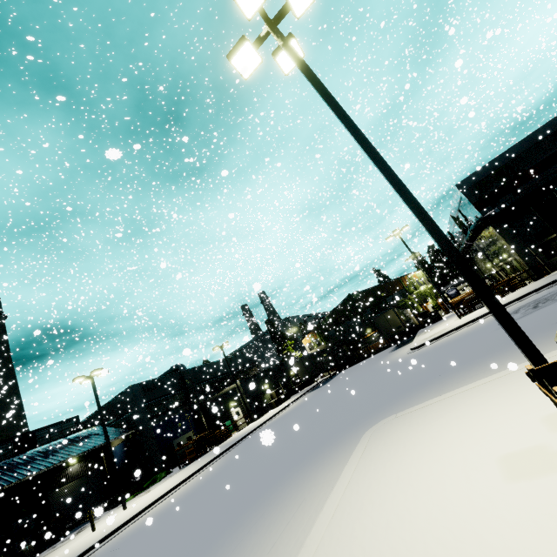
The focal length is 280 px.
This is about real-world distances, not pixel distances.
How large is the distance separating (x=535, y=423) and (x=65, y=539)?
32454 mm

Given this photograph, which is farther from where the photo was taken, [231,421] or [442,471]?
[231,421]

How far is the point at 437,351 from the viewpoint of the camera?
57.5ft

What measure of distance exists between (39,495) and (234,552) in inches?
1231

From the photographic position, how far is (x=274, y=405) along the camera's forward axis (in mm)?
35625

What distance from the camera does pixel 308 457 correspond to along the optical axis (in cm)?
1041

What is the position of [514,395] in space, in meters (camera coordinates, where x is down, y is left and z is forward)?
(2.57, -5.18, 6.11)

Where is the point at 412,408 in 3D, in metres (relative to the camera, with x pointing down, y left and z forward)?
(4.02, -4.15, 8.60)

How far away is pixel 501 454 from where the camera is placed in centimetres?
443

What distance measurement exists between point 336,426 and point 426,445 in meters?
7.40

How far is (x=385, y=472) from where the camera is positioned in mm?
5793

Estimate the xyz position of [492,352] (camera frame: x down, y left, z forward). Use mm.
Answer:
(2960, -8499, 11078)

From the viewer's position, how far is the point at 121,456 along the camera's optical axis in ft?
106

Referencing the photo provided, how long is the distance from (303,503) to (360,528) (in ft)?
10.3

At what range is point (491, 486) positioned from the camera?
3893 mm

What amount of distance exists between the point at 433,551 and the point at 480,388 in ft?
17.7

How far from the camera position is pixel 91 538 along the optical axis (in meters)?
15.6

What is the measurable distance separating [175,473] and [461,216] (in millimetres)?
41337

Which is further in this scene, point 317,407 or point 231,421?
point 231,421

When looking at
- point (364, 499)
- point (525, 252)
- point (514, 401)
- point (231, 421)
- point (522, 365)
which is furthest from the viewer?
point (231, 421)

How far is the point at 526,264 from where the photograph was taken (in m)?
24.2

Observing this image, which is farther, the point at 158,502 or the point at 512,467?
the point at 158,502

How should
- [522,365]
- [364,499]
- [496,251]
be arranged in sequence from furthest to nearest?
[496,251]
[522,365]
[364,499]
